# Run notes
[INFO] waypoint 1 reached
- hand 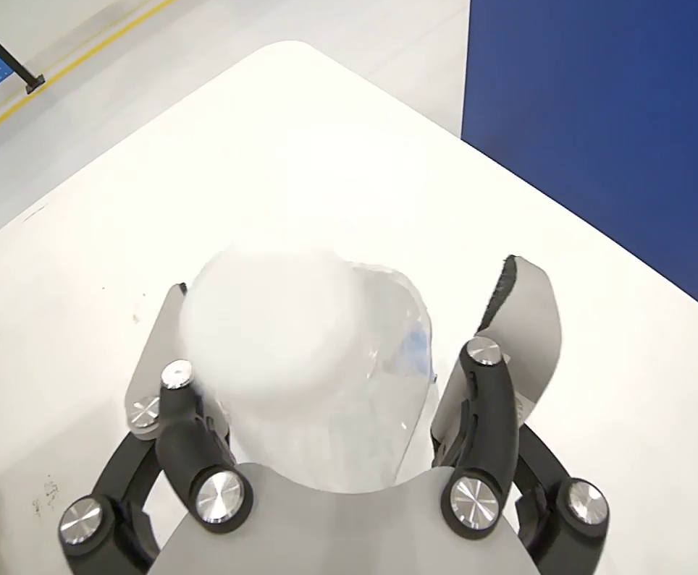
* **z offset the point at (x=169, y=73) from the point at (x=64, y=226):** 133.2 centimeters
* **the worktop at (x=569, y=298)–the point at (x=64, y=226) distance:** 45.7 centimeters
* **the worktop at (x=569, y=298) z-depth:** 21.4 centimeters
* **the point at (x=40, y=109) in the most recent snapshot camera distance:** 185.7 centimeters
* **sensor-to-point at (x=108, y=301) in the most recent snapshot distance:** 30.0 centimeters
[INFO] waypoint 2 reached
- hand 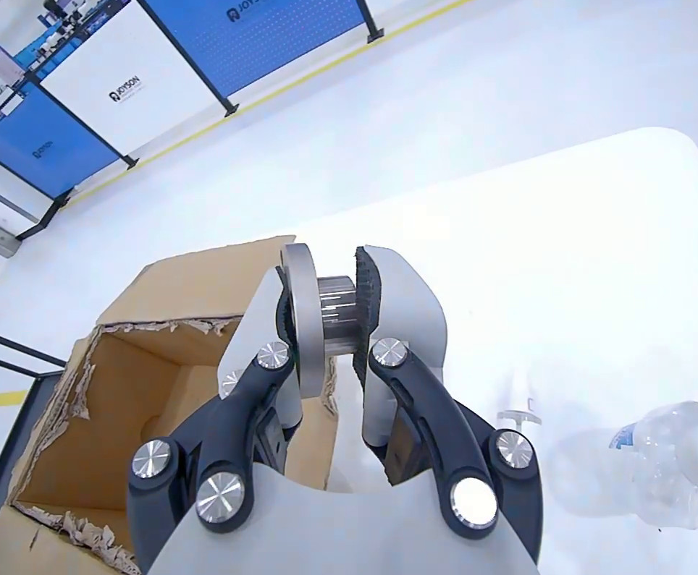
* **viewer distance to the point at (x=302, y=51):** 262.4 centimeters
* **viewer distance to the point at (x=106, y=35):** 255.0 centimeters
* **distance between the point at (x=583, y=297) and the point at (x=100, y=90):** 396.1 centimeters
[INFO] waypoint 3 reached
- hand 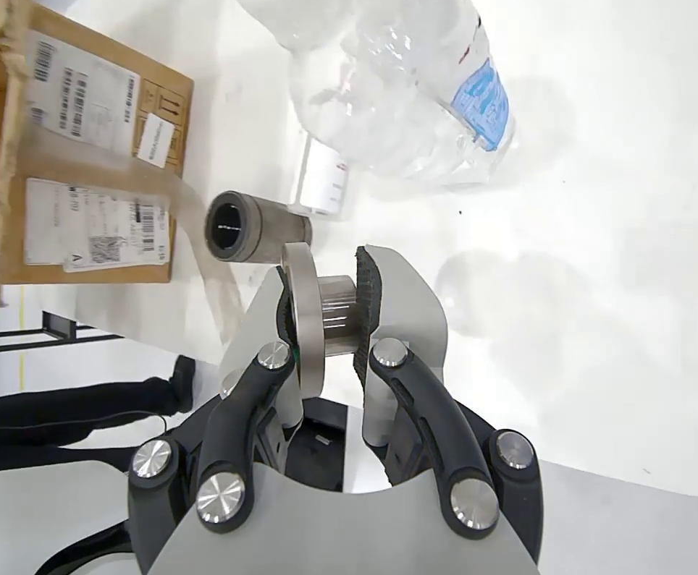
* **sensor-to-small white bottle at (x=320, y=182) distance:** 24.9 centimeters
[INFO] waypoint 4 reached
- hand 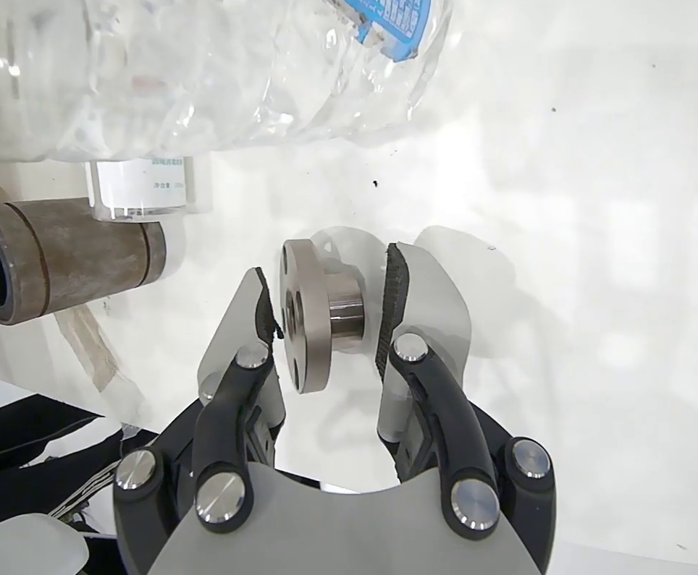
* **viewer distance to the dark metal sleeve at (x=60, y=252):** 14.6 centimeters
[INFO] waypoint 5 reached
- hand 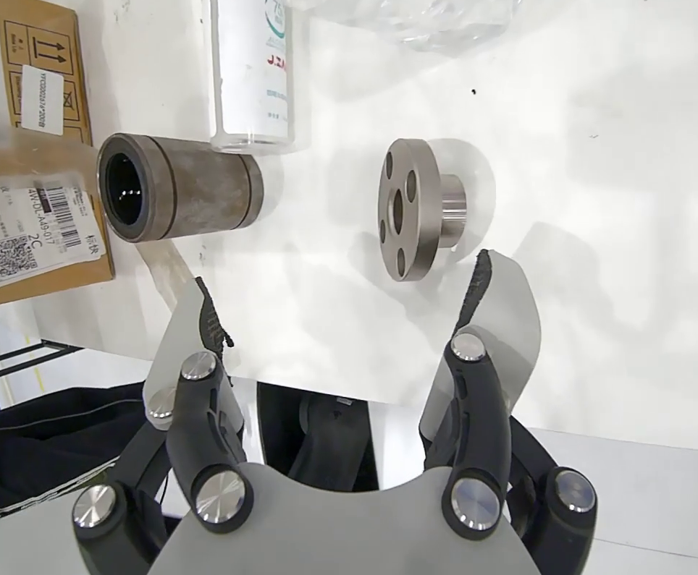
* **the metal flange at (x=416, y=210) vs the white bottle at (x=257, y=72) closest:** the metal flange
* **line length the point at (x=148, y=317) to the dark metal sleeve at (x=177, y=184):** 20.6 centimeters
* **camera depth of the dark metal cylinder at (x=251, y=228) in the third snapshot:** 24.1 centimeters
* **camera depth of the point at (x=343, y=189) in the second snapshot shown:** 176.3 centimeters
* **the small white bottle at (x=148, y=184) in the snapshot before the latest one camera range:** 14.6 centimeters
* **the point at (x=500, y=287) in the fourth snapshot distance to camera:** 12.2 centimeters
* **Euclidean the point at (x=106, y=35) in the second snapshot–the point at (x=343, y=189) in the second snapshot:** 251.3 centimeters
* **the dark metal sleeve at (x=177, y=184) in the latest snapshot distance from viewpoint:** 16.2 centimeters
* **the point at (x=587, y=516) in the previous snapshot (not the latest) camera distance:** 13.0 centimeters
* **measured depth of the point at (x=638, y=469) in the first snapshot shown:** 17.3 centimeters
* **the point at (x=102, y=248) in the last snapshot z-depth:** 32.7 centimeters
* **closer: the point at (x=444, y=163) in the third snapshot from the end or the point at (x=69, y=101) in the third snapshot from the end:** the point at (x=444, y=163) in the third snapshot from the end
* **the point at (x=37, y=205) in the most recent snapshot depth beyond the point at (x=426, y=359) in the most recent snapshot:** 10.1 centimeters
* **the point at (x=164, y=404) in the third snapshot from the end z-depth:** 128.3 centimeters
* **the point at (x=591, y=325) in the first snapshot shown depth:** 20.5 centimeters
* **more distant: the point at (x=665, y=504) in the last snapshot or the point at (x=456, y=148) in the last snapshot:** the point at (x=665, y=504) in the last snapshot
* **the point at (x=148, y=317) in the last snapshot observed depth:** 32.3 centimeters
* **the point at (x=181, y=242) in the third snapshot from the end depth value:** 41.0 centimeters
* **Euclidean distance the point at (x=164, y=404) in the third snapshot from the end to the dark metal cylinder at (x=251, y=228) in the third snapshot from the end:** 128.8 centimeters
